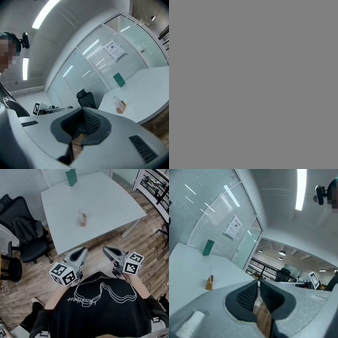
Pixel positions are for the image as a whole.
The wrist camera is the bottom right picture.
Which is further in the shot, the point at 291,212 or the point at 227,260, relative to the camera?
the point at 291,212

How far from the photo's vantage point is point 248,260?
2492 millimetres

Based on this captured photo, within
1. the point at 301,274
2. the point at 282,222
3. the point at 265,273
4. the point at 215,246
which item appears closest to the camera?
the point at 215,246

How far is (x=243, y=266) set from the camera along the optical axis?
2.394 m

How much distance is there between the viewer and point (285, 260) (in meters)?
5.350

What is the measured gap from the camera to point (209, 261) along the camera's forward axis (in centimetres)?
68.4

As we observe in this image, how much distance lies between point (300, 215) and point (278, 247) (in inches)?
157.91

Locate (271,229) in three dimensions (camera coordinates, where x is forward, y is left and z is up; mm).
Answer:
(2554, -870, 1211)

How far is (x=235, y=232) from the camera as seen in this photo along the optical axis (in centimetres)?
134.1

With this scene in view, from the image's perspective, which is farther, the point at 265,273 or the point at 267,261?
the point at 267,261

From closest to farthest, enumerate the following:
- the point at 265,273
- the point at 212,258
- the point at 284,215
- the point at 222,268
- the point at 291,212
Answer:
the point at 222,268, the point at 212,258, the point at 291,212, the point at 284,215, the point at 265,273

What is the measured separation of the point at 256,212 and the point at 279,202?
47.64 inches

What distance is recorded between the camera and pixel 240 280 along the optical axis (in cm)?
64.8

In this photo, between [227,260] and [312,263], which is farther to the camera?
[312,263]

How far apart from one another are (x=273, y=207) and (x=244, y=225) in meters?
1.789

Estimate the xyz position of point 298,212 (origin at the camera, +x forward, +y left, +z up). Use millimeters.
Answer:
(1706, -1958, 1850)

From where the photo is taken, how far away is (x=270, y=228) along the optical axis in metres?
2.578

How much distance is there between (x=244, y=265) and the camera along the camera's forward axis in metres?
2.469

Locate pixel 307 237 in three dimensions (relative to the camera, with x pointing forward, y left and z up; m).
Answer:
(1.772, -2.396, 0.717)

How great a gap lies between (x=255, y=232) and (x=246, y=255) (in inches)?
39.12

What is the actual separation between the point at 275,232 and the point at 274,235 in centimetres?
18.1

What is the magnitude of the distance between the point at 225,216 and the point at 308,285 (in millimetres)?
1435

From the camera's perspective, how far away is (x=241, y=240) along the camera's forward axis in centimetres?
163.2
